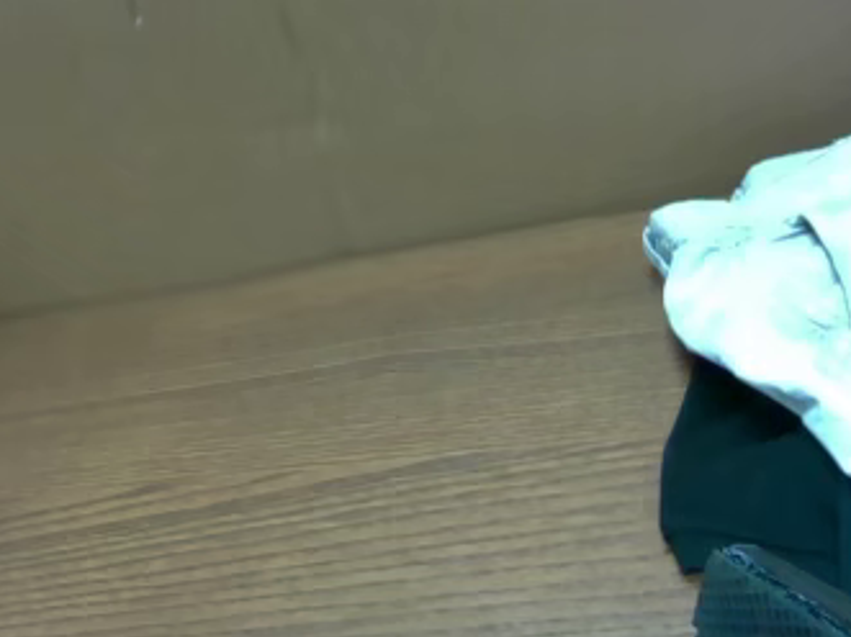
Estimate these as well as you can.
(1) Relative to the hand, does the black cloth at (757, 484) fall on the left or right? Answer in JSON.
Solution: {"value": "right"}
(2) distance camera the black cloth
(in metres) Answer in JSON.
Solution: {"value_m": 0.320}
